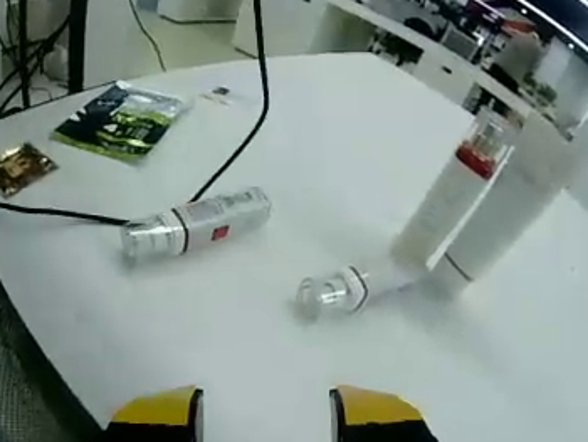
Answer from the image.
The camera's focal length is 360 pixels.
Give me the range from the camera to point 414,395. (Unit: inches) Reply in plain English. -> Looking through the camera, point 414,395 is about 9.0 inches away.
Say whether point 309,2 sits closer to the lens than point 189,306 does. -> No.
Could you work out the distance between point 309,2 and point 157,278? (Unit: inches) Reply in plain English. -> Between point 309,2 and point 157,278, the distance is 108.8 inches.
